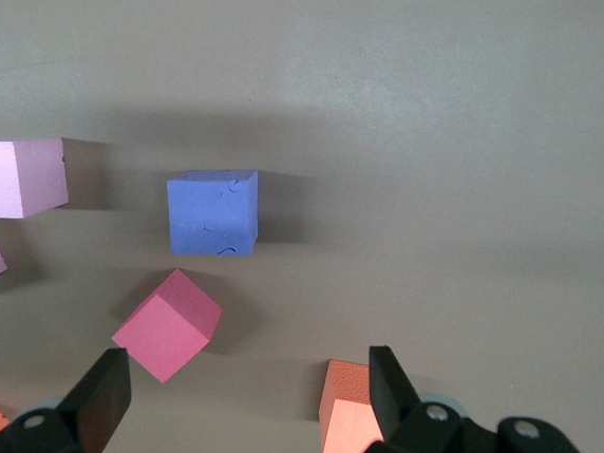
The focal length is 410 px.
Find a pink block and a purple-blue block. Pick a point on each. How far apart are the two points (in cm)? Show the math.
Pink block: pixel (172, 324), depth ≈ 33.2 cm
Purple-blue block: pixel (212, 203), depth ≈ 30.8 cm
Offset across the image ≈ 10.6 cm
Depth offset = 33.2 - 30.8 = 2.4 cm
Distance = sqrt(offset across the image^2 + depth offset^2) = sqrt(10.6^2 + 2.4^2) = 10.9 cm
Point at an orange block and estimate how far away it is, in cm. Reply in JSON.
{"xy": [351, 430], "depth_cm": 34.5}
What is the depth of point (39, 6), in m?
0.339
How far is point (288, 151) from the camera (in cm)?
35.5
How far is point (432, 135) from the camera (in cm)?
34.6
